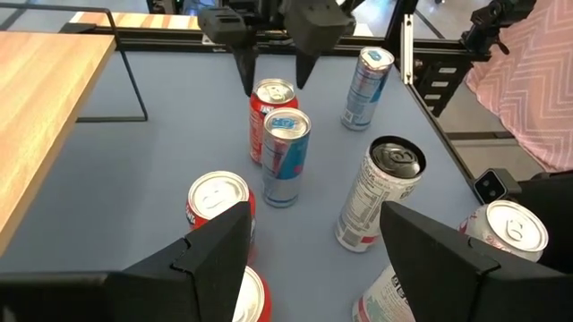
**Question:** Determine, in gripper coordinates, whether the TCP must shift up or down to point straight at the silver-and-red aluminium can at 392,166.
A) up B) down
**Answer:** B

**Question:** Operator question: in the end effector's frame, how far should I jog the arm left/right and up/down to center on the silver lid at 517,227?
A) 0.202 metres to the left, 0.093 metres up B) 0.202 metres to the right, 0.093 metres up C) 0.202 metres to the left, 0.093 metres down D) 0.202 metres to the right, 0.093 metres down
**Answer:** D

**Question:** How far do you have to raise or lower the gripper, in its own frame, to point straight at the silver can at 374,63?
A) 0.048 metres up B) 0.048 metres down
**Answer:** A

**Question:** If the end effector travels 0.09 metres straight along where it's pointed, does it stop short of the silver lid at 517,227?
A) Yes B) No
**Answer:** A

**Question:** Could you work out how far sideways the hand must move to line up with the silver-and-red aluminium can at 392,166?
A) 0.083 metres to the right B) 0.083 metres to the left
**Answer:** A

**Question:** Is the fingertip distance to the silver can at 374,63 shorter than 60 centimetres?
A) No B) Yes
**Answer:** B

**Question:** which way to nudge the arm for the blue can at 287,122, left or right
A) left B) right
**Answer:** A

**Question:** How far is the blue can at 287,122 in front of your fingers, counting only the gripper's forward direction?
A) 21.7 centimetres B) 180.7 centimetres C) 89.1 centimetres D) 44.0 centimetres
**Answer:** A

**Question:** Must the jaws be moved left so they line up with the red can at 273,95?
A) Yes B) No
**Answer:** A

